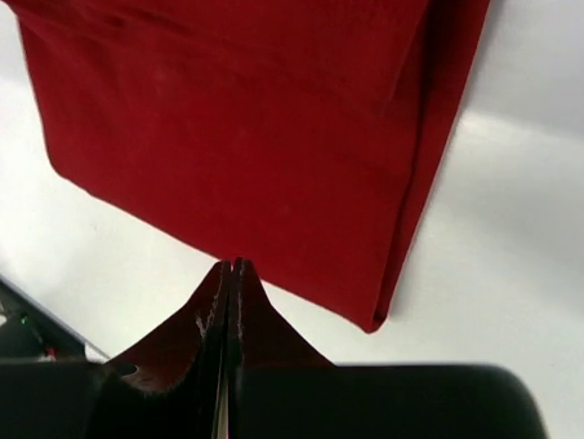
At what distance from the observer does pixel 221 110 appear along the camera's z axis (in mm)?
218

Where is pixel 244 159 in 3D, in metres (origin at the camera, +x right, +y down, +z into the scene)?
(-0.022, -0.027, 0.228)

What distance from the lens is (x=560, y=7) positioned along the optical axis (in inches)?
5.62

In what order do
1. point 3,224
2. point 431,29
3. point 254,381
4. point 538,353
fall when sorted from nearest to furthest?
point 254,381 → point 431,29 → point 538,353 → point 3,224

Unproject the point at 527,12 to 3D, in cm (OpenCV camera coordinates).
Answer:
(6.7, -5.9, 14.7)

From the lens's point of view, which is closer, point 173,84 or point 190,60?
point 190,60

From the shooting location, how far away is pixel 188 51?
0.608 ft

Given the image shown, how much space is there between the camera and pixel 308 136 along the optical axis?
0.665 ft

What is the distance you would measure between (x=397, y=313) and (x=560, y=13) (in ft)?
0.465

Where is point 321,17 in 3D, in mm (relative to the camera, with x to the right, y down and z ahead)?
(9, -60, 151)

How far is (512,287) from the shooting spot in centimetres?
19.9

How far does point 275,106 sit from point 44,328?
1.631 ft

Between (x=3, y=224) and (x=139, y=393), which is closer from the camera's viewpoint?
(x=139, y=393)

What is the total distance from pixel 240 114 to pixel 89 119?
0.331 feet

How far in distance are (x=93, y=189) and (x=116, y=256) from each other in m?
0.097

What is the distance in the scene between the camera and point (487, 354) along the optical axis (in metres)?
0.223

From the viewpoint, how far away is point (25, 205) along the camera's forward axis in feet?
1.443

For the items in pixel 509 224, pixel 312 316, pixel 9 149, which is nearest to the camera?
pixel 509 224

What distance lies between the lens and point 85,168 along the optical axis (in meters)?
0.290

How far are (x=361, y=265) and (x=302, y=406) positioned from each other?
0.637 feet

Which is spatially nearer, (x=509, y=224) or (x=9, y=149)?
(x=509, y=224)

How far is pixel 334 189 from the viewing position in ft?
0.690

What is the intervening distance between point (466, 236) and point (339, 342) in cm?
10.6
